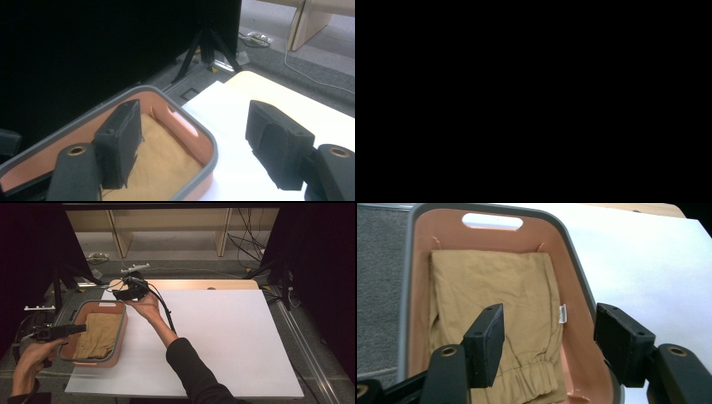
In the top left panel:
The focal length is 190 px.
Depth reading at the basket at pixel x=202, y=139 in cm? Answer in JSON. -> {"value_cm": 27.1}
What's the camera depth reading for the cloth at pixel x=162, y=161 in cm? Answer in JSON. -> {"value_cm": 30.4}
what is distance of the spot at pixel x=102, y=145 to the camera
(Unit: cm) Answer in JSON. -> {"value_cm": 6.7}
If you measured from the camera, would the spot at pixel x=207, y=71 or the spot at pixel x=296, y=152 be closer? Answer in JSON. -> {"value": "spot at pixel x=296, y=152"}
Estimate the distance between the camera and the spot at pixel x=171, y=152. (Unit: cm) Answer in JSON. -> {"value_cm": 30.6}
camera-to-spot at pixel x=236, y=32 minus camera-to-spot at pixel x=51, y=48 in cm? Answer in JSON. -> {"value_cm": 42.8}
